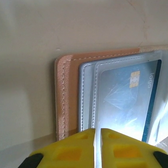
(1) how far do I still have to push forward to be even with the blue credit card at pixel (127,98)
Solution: About 26 millimeters.
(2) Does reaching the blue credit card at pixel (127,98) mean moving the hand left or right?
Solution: Right.
